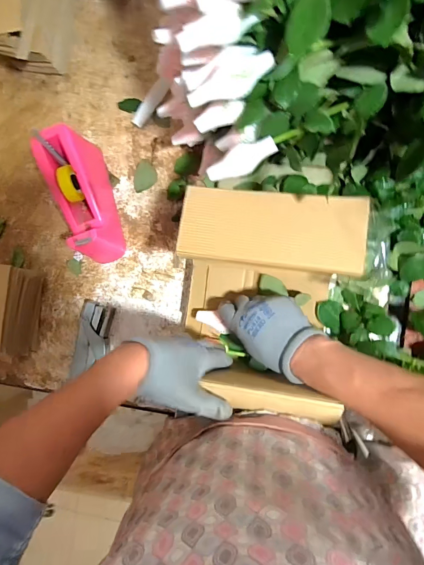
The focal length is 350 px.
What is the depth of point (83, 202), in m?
0.521
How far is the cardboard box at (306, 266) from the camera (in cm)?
47.5
